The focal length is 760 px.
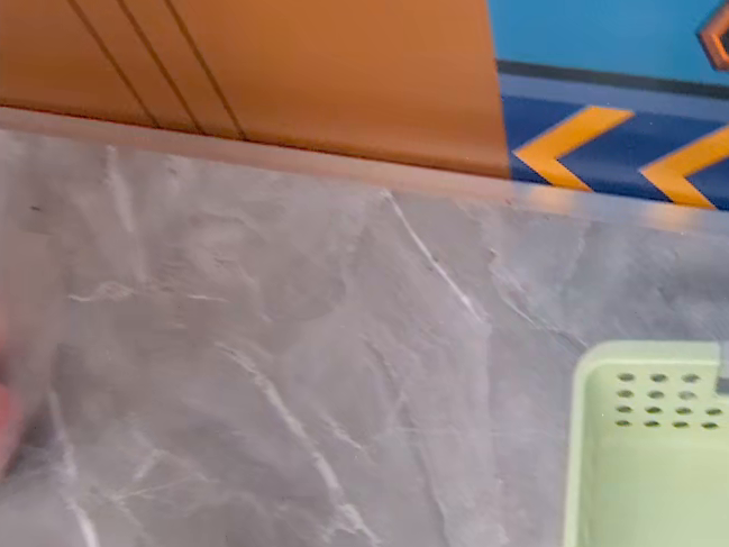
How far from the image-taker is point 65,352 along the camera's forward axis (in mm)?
515

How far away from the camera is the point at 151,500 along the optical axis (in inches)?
17.57

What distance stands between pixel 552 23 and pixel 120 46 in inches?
11.81

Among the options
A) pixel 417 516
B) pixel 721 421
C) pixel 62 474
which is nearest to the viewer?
pixel 721 421

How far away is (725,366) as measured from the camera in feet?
1.02

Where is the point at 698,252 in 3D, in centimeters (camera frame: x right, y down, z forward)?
(20.2, -1.3, 43.0)

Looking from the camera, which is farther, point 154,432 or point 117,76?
point 117,76

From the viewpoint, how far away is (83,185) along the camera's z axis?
584mm

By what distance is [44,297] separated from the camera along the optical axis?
1.778 ft

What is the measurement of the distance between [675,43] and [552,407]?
19.3cm

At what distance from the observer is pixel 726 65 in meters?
0.38

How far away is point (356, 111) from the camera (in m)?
0.53

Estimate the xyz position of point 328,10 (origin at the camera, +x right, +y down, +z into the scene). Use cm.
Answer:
(-1.5, -13.8, 46.2)

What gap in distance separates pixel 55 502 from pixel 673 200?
408mm

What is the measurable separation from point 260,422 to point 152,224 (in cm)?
16.6

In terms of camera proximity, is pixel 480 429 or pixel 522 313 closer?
pixel 480 429

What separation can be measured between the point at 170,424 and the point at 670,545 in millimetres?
290

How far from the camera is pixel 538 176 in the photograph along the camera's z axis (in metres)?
0.51

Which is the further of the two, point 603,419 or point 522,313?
point 522,313

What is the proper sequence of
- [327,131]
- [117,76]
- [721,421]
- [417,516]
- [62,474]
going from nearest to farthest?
[721,421] → [417,516] → [62,474] → [327,131] → [117,76]

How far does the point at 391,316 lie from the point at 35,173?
0.953 feet

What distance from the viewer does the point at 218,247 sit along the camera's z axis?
526mm

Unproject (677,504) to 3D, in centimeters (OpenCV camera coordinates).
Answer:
(16.0, 11.0, 35.5)
